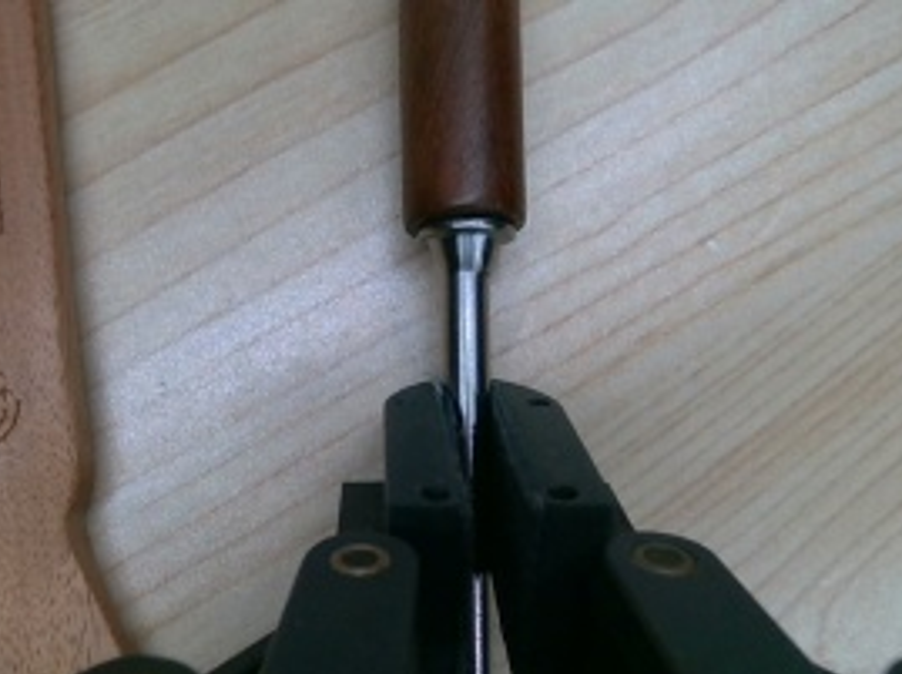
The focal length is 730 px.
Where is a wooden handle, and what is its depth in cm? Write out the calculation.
Position in the image: (461, 55)
Endpoints: (404, 117), (521, 114)
Apparent size = √((521 − 404)² + (117 − 114)²) = 117 px
Actual size ≈ 1.4 cm
Depth = focal length × actual size / apparent size = 730 × 1.4 / 117 = 8.7 cm
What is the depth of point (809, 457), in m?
0.115
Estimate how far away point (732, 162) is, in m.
0.118
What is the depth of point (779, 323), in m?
0.116
